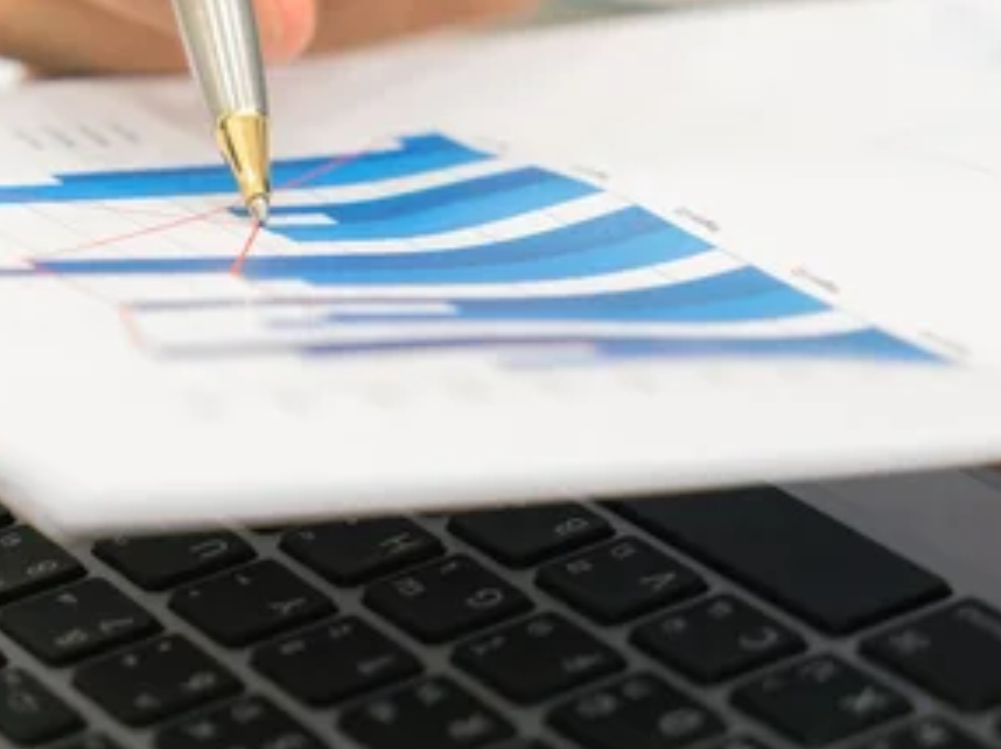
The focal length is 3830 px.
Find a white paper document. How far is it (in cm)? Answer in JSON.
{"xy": [551, 243], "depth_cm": 53.9}
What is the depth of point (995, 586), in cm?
51.3
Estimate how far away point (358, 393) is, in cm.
47.2
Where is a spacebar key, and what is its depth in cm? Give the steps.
Location: (789, 554)
Endpoints: (621, 502), (943, 596)
Apparent span = √((943 - 621)² + (596 - 502)²) = 335 px
Real span ≈ 4.5 cm
Distance = focal length · real span / apparent span = 3830 · 4.5 / 335 = 51.4 cm
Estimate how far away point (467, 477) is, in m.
0.455
